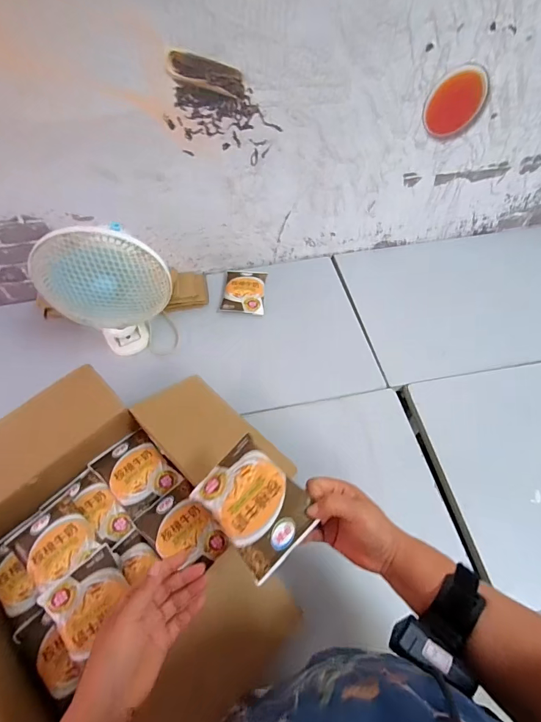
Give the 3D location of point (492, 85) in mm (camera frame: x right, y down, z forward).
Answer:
(412, -512, 707)

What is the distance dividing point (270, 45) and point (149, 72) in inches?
7.60

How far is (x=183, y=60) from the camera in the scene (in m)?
0.584

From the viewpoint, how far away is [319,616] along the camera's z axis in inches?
22.81

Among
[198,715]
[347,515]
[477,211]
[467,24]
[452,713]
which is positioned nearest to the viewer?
[452,713]

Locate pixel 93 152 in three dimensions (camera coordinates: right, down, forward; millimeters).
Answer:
(-319, -374, 684)

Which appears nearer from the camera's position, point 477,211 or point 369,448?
point 369,448

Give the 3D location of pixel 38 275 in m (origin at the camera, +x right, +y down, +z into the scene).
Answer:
(-0.370, -0.136, 0.607)

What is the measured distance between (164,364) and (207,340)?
109mm

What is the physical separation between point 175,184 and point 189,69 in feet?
0.649

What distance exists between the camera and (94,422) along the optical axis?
2.292 ft

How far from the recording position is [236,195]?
792 millimetres

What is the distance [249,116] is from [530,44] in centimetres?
50.3

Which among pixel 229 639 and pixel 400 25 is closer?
pixel 229 639

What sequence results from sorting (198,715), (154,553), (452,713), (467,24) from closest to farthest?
(452,713) → (198,715) → (154,553) → (467,24)

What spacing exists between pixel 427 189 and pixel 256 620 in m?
0.904

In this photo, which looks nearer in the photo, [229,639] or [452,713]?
[452,713]

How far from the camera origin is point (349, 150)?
29.94 inches

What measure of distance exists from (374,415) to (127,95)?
0.696m

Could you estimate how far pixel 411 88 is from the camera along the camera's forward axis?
2.254 ft

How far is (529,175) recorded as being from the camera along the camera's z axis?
0.901 m

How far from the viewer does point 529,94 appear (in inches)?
28.94

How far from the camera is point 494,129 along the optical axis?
78.1 centimetres
